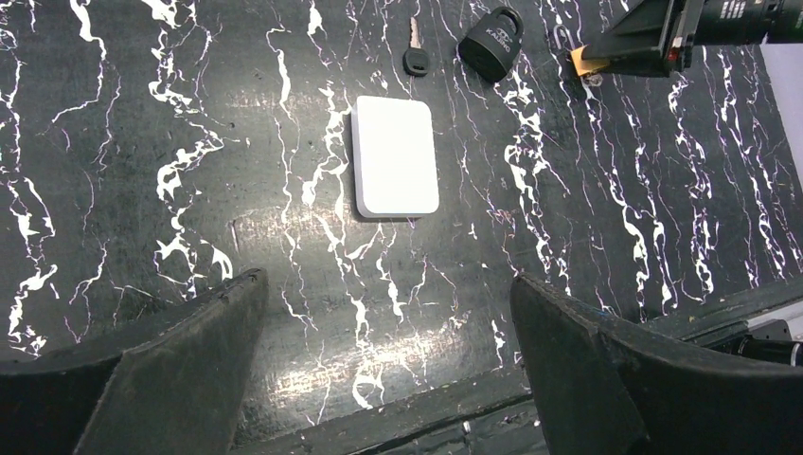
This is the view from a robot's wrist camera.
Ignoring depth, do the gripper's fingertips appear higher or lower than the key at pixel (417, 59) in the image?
The gripper's fingertips are lower in the image.
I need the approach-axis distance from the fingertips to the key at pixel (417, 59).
12 in in the pointing direction.
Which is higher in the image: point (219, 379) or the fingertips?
In the image, the fingertips appear higher than point (219, 379).
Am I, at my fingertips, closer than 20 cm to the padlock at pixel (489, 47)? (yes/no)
No.
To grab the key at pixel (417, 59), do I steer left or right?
Hmm, right.
